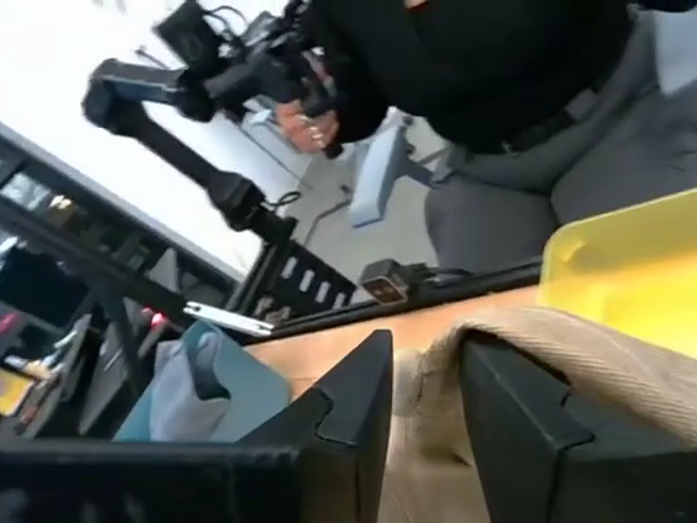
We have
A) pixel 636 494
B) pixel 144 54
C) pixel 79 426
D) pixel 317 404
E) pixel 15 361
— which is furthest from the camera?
pixel 144 54

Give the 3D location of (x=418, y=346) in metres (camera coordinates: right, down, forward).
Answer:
(0.073, 0.087, 0.477)

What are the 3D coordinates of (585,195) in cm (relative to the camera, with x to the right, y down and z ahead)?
(36.1, -10.0, 68.5)

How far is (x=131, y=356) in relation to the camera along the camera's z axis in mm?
752

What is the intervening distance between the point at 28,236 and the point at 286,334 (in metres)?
0.390

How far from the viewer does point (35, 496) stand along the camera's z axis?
3.7 centimetres

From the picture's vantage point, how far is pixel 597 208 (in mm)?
658

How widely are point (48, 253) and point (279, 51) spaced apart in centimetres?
45.3

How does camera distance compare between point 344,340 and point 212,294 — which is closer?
point 344,340

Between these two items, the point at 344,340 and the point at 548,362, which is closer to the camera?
the point at 548,362

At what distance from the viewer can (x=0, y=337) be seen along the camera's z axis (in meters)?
1.338

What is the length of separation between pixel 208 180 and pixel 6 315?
0.971 m

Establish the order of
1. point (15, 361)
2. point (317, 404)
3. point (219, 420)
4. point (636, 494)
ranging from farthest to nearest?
point (15, 361) → point (219, 420) → point (317, 404) → point (636, 494)

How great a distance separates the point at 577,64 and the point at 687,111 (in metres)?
0.157

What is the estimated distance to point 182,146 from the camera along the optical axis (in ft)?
2.865

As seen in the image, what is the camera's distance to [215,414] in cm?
53.1

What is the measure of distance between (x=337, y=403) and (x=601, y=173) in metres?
0.712

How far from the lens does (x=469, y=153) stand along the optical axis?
2.738 ft

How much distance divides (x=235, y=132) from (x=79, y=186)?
3.729ft

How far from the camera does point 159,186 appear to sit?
133.44 inches

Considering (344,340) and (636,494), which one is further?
(344,340)

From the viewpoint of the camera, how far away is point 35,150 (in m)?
3.068

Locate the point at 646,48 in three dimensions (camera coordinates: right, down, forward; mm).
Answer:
(404, -288, 602)
